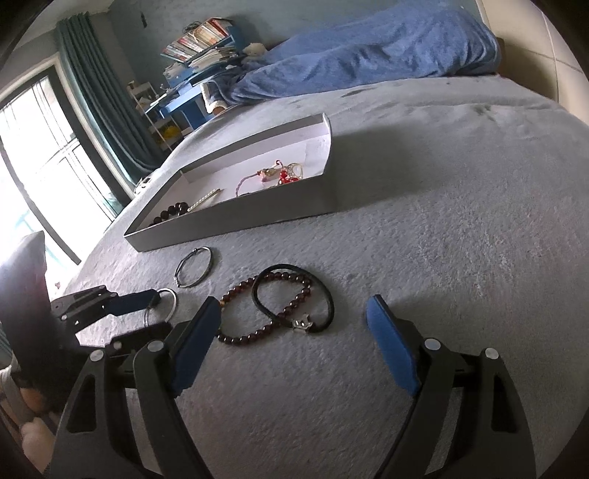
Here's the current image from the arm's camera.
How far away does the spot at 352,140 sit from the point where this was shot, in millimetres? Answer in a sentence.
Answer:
From where the picture was taken, the spot at 352,140 is about 280 millimetres away.
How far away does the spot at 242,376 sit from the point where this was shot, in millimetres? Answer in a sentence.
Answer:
From where the picture was taken, the spot at 242,376 is about 112 millimetres away.
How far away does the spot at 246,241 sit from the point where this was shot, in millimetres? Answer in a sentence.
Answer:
From where the picture was taken, the spot at 246,241 is about 201 millimetres away.
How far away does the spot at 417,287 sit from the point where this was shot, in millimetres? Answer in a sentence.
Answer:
From where the picture was taken, the spot at 417,287 is about 113 millimetres away.
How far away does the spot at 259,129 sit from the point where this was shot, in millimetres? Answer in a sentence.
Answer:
From where the picture was taken, the spot at 259,129 is about 503 millimetres away.
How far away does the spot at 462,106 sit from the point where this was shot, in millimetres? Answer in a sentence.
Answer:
From where the picture was taken, the spot at 462,106 is about 268 millimetres away.
